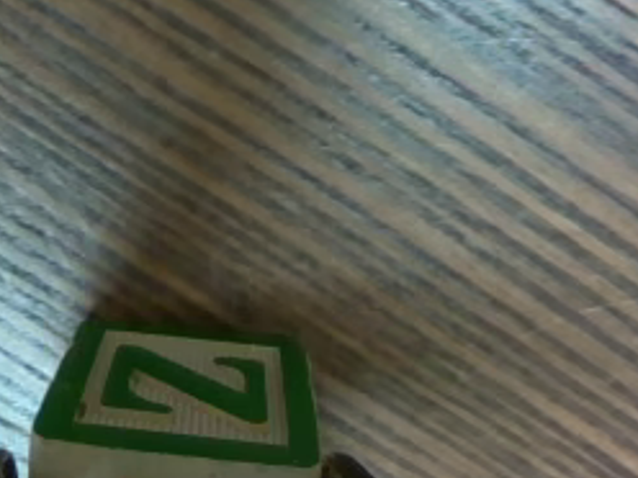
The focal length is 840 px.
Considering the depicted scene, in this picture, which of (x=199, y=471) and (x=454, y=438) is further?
(x=454, y=438)

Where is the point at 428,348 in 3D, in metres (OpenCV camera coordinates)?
(0.014, 0.014, 0.115)

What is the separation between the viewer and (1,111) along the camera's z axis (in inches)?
3.92

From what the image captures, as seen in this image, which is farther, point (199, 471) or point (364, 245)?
point (364, 245)

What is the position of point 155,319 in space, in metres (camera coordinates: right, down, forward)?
(-0.022, 0.011, 0.111)

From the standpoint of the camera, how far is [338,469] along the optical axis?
0.09 m

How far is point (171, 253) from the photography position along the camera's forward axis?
0.353ft

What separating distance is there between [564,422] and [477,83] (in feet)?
0.16

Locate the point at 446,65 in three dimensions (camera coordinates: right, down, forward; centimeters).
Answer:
(1.5, -2.1, 10.3)

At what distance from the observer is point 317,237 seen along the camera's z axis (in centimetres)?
10.9

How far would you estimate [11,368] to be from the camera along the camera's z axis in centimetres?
11.1

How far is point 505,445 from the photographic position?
121 millimetres

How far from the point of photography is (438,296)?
113 mm

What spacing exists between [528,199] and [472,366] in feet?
0.08

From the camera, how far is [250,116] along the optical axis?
103mm

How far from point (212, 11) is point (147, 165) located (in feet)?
0.07

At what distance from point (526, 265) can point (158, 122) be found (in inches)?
1.97

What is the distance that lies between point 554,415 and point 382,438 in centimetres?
2.3

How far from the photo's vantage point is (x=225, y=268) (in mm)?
109

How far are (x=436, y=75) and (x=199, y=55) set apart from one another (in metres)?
0.03

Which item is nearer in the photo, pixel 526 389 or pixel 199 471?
pixel 199 471
